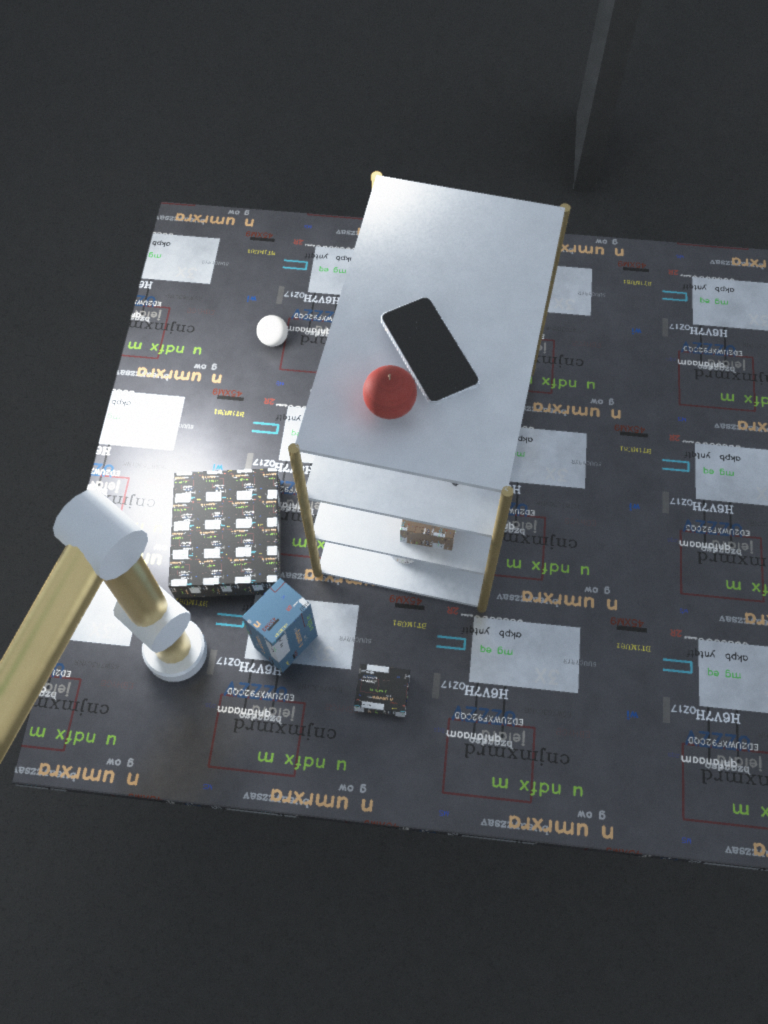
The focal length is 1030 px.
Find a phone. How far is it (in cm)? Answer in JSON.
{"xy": [430, 351], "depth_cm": 139.2}
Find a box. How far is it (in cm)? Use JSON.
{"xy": [382, 690], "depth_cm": 162.8}
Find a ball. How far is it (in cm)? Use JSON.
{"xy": [272, 330], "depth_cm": 188.9}
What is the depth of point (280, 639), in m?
1.550
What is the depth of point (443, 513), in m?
1.460
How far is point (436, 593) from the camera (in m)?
1.718
